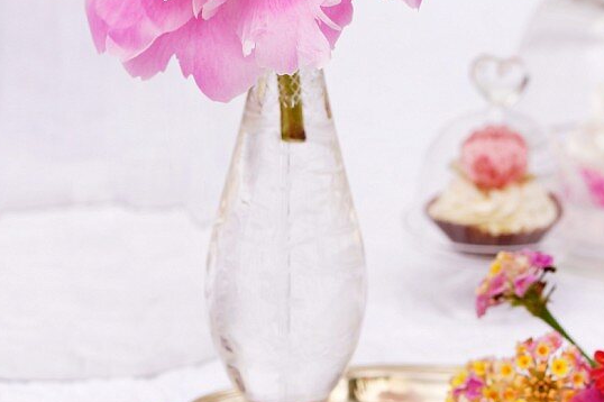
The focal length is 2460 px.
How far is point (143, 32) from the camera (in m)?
0.760
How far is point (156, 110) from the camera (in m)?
1.105
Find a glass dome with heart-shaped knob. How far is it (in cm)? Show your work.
Pixel: (488, 172)
Edge pixels: (468, 253), (515, 57)
Span in the image = √((515 − 468)² + (253 − 57)²) = 202 px
Physical span ≈ 8.6 cm
Depth = focal length × physical span ÷ span in the image = 2460 × 8.6 ÷ 202 = 104.7 cm
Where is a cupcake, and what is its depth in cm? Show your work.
Pixel: (493, 193)
Edge pixels: (492, 126), (494, 247)
Span in the image = √((494 − 492)² + (247 − 126)²) = 121 px
Physical span ≈ 5.2 cm
Depth = focal length × physical span ÷ span in the image = 2460 × 5.2 ÷ 121 = 105.7 cm
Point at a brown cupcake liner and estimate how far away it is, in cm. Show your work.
Pixel: (491, 238)
Edge pixels: (440, 230), (552, 227)
Span in the image = √((552 − 440)² + (230 − 227)²) = 112 px
Physical span ≈ 4.8 cm
Depth = focal length × physical span ÷ span in the image = 2460 × 4.8 ÷ 112 = 105.4 cm
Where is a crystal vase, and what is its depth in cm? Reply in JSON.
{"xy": [287, 300], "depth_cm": 82.6}
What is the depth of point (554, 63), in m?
1.186
